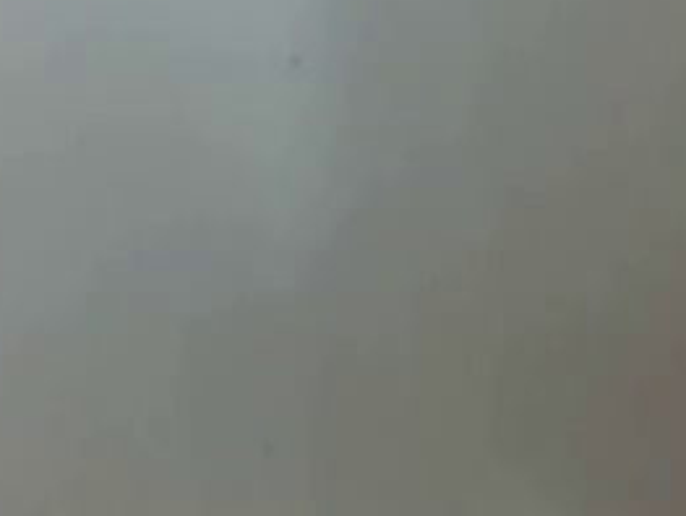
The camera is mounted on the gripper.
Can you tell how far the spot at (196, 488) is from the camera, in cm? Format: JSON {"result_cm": 12.0}
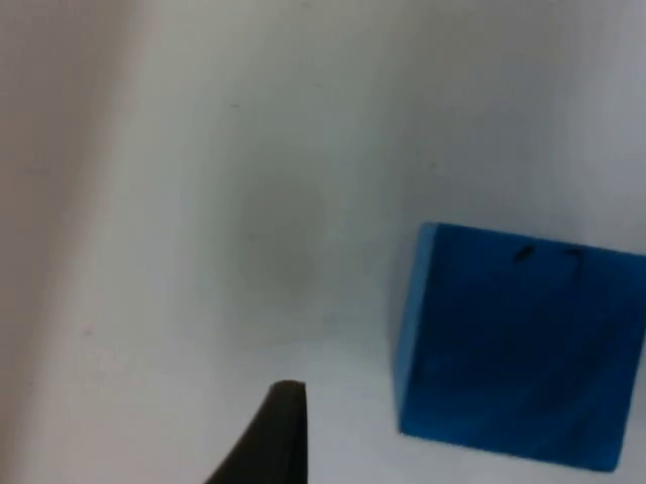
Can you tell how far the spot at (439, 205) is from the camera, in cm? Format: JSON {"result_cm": 18.6}
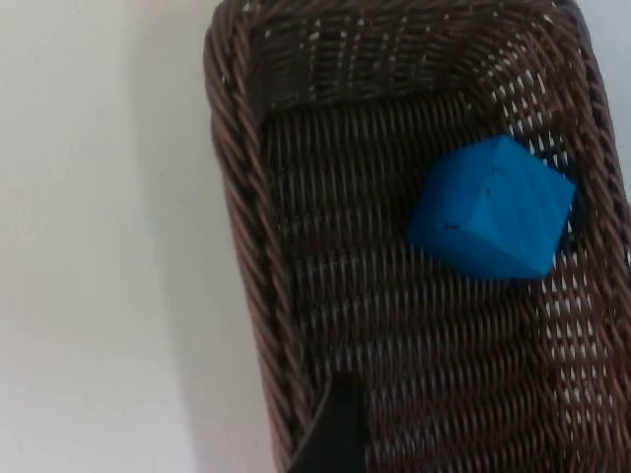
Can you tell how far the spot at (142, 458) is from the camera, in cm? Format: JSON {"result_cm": 27.0}
